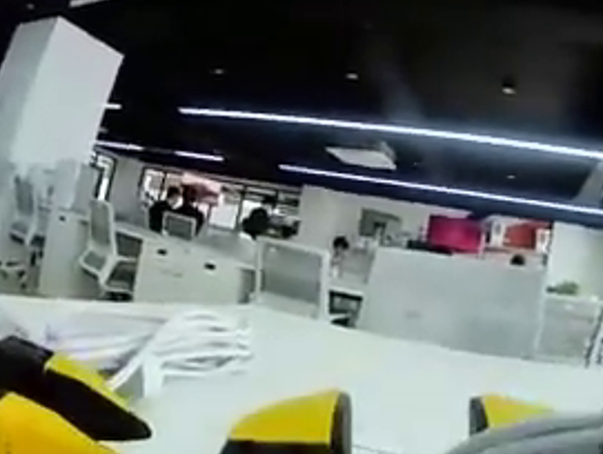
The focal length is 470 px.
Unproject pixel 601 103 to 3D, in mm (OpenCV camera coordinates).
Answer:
(2469, -1036, 3244)

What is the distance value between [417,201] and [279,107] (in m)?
1.758

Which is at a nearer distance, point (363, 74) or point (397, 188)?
point (363, 74)

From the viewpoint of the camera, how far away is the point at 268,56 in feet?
13.862

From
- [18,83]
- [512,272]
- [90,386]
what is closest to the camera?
[90,386]

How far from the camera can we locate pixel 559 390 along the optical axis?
0.582 metres

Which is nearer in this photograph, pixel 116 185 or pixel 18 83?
pixel 18 83

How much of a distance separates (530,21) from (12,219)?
14.696 feet

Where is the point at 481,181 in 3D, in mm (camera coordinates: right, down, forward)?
(1880, -477, 4661)

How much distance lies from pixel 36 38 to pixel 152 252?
283.9 centimetres

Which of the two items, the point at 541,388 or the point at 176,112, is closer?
the point at 541,388

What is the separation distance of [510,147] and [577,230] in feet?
4.095

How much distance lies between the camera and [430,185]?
466.8cm

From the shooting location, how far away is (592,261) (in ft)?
13.865

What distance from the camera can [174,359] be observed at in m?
0.401

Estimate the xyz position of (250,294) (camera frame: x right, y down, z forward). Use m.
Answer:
(-0.300, 0.385, 2.673)

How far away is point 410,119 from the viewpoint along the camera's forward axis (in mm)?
4585

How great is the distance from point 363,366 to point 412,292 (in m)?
0.569

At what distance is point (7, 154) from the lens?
367.1 centimetres

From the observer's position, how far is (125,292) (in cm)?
310.8

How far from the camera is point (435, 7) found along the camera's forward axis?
2.881m

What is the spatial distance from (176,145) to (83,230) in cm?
212.0

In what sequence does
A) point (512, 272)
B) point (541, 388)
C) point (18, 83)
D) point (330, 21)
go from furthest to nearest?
point (18, 83)
point (330, 21)
point (512, 272)
point (541, 388)
